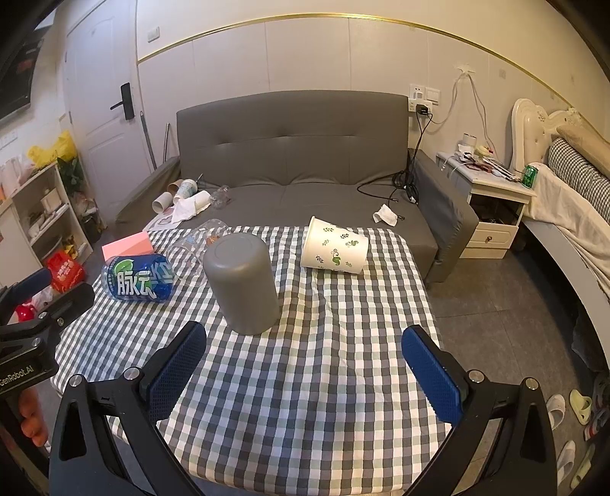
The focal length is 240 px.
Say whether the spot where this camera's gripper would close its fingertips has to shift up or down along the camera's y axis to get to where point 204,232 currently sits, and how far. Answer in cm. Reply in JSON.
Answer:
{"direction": "up", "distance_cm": 7.3}

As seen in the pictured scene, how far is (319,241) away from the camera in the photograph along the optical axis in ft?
0.973

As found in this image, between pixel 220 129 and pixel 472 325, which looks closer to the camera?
pixel 472 325

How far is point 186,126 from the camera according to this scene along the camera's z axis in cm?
97.6

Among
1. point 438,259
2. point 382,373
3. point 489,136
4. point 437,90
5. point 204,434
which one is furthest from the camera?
point 489,136

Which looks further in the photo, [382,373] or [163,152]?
[163,152]

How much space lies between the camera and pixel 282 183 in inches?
43.14

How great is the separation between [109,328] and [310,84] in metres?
1.190

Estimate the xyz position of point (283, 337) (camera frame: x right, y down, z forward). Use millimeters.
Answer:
(-24, 93, 259)

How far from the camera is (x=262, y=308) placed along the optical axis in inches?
9.62

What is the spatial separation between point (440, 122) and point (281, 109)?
2.701 ft

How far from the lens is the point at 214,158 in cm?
105.2

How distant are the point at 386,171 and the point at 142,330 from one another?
3.583 ft

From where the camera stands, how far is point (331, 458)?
15.2 centimetres

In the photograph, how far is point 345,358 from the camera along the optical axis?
236 millimetres

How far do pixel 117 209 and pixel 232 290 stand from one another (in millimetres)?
942

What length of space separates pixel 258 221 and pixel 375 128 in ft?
2.201

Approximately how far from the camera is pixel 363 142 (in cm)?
96.1

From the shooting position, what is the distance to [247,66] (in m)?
0.854

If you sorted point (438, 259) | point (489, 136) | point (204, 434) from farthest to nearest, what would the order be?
1. point (489, 136)
2. point (438, 259)
3. point (204, 434)

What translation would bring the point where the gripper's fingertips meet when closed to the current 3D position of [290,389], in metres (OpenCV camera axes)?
(-0.016, 0.098, 0.081)

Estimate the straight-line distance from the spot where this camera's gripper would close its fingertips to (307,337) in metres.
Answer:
0.142

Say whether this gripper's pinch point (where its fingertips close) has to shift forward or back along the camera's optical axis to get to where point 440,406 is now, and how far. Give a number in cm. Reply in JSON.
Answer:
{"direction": "back", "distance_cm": 6.7}

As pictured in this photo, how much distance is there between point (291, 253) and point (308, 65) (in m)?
1.024

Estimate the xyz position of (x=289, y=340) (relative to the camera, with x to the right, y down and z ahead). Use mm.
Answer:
(-18, 95, 256)

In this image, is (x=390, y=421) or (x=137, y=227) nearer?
(x=390, y=421)

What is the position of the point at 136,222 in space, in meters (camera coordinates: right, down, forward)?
(-0.742, -0.151, 0.832)
